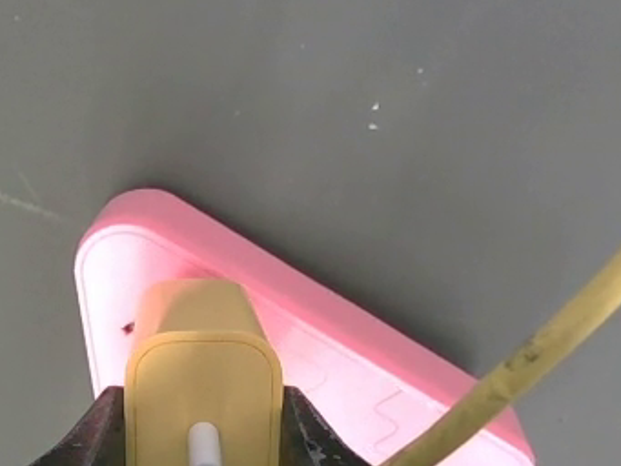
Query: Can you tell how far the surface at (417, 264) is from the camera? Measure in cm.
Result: Around 21.9 cm.
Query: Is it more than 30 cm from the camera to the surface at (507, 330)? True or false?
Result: False.
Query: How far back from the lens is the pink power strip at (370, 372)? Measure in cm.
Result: Around 17.9 cm.
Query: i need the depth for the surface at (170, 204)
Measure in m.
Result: Around 0.182 m.
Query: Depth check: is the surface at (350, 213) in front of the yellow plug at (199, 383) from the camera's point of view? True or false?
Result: False.
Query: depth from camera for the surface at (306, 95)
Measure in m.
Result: Around 0.197 m.
